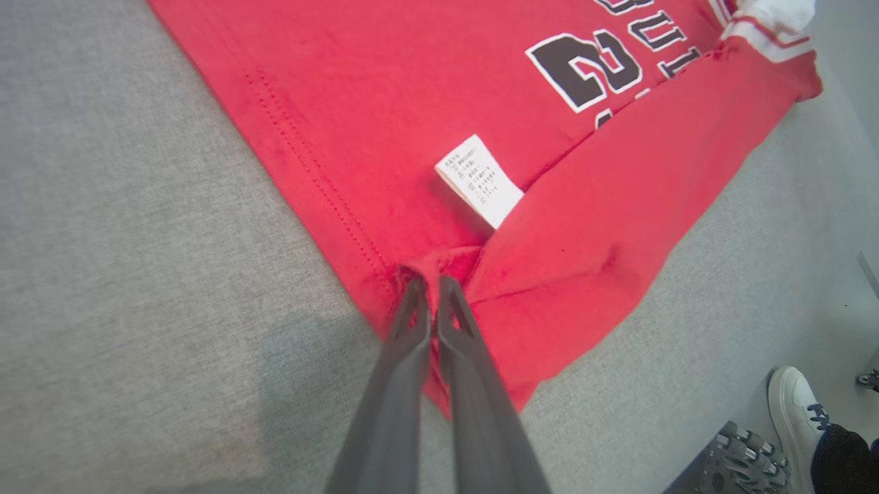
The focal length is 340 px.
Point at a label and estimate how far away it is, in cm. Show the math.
Position in the image: (479, 180)
Opposite edges: (453, 149), (509, 212)
Size in pixels = √((509 − 453)² + (212 − 149)²) = 84 px
True size ≈ 3.3 cm
Distance from the camera = focal length × true size ÷ size in pixels = 340 × 3.3 ÷ 84 = 13.4 cm
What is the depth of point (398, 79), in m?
0.149
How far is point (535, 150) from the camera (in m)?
0.163
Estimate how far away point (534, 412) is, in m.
0.139
